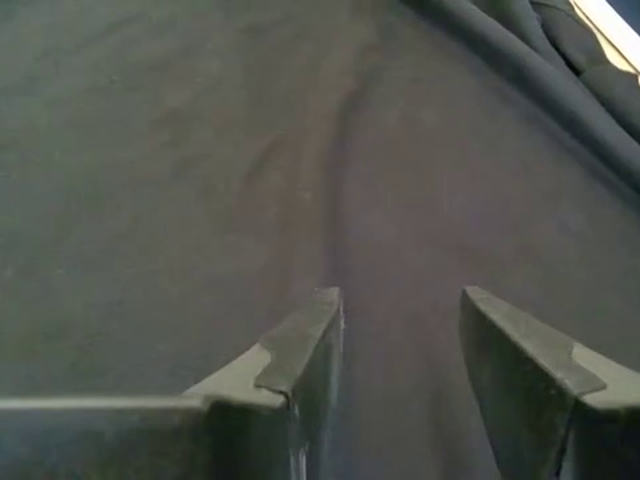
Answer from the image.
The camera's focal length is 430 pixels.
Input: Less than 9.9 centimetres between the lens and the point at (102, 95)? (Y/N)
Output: N
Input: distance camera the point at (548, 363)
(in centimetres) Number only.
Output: 6.5
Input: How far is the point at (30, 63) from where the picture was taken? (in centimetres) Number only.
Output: 18.6
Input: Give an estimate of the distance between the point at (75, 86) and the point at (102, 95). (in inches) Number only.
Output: 0.4
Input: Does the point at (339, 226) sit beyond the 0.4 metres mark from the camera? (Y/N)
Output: N
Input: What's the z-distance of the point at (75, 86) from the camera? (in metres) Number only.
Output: 0.185
